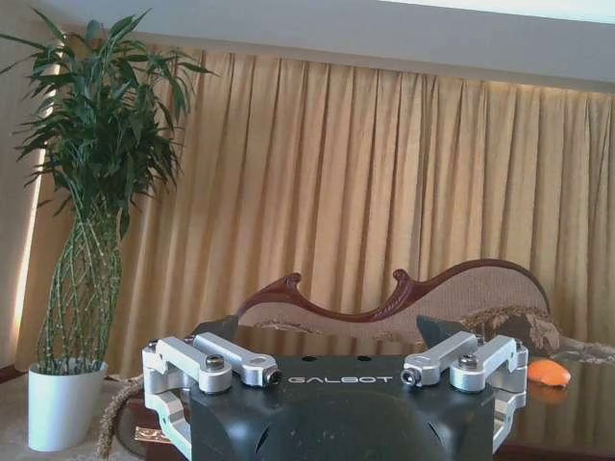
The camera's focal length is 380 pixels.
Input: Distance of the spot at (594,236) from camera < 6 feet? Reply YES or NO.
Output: NO
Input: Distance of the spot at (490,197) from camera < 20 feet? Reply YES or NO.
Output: YES
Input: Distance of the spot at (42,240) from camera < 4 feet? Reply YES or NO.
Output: NO
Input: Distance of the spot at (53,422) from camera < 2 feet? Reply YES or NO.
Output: NO
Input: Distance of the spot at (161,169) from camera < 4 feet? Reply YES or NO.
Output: NO
